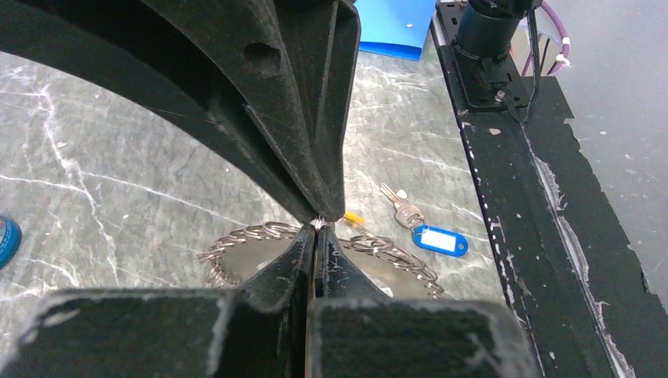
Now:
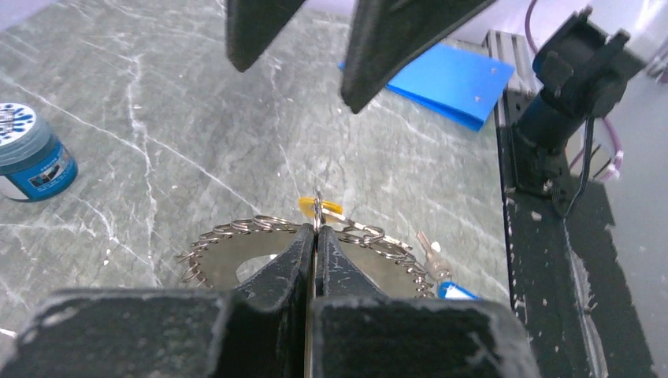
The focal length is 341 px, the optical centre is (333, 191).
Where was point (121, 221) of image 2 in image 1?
[83, 268]
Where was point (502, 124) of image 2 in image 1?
[442, 44]
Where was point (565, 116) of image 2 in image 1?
[503, 18]
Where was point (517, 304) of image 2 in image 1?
[493, 226]
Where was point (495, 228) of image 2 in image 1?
[457, 157]
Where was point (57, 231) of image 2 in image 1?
[21, 299]
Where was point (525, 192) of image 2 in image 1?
[478, 110]
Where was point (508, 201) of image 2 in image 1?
[464, 125]
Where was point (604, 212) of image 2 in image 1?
[561, 107]
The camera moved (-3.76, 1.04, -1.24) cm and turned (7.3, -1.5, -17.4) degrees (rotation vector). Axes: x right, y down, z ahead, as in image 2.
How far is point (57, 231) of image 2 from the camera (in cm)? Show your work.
In image 1: (21, 299)
Lens distortion: small
Without the rotation = (21, 299) rotated by (-7.3, 1.5, 17.4) degrees = (3, 245)
Disparity in x = 3 - 57 = -54 px
Pixels from centre = 3 - 333 = -330 px
Depth = (focal length * move right - pixels from centre * move ahead) / disparity = (341 * (-3.76) - (-330) * (-1.24)) / (-54) = (-1282.16 - 409.2) / (-54) = -1691.36 / (-54) = 31.3 cm
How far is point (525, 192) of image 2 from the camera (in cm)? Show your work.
In image 1: (478, 110)
Lens distortion: small
Without the rotation = (478, 110) rotated by (-7.3, 1.5, 17.4) degrees = (498, 201)
Disparity in x = 498 - 525 = -27 px
Pixels from centre = 498 - 333 = 165 px
Depth = (focal length * move right - pixels from centre * move ahead) / disparity = (341 * (-3.76) - 165 * (-1.24)) / (-27) = (-1282.16 - (-204.6)) / (-27) = -1077.56 / (-27) = 39.9 cm
